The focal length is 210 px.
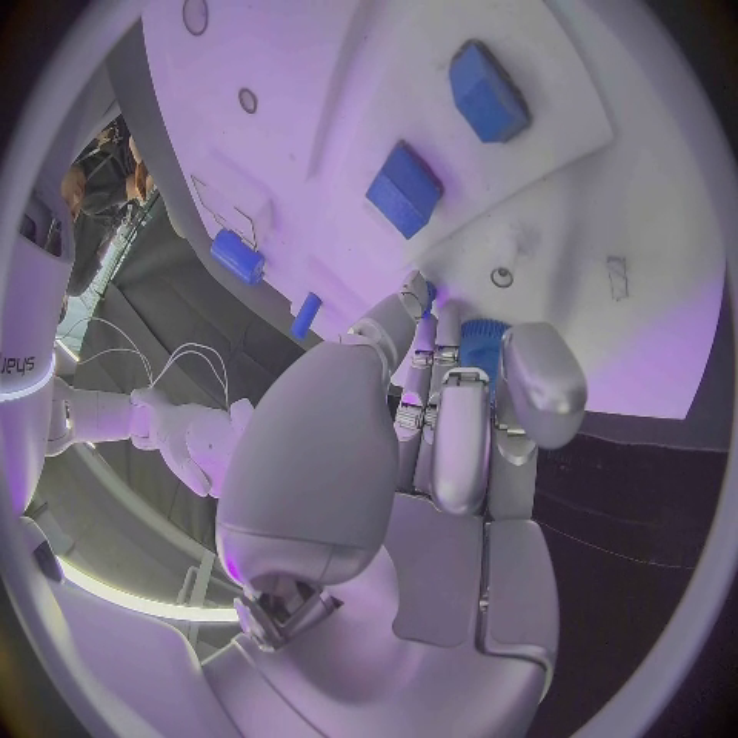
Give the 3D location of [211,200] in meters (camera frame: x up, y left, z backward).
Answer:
(0.114, 0.135, -0.121)

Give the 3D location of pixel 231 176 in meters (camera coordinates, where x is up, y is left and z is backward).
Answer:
(0.117, 0.106, -0.109)

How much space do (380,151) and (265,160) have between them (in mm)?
84

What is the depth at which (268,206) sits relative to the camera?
133 millimetres

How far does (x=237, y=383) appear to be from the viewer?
1.006m

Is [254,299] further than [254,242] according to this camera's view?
Yes

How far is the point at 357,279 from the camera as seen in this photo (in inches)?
5.82

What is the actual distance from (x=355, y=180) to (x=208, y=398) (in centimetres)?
128.0

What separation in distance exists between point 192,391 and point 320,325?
3.819 ft

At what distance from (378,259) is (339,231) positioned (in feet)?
0.097

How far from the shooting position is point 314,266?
17.0 centimetres

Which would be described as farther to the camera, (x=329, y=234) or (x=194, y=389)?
(x=194, y=389)

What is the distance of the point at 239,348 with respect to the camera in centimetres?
103.4

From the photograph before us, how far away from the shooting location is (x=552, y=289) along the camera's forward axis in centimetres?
6.6

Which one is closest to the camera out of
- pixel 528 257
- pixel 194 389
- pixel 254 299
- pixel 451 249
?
pixel 528 257

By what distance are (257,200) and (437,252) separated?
13.4 centimetres

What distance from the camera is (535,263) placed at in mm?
64

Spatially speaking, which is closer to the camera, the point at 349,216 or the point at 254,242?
the point at 349,216

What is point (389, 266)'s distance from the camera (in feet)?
0.386

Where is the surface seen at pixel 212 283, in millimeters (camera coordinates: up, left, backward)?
(418, 961, -998)

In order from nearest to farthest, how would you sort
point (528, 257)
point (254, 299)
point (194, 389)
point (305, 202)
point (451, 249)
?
1. point (528, 257)
2. point (451, 249)
3. point (305, 202)
4. point (254, 299)
5. point (194, 389)

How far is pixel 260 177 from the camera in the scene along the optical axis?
0.358 ft
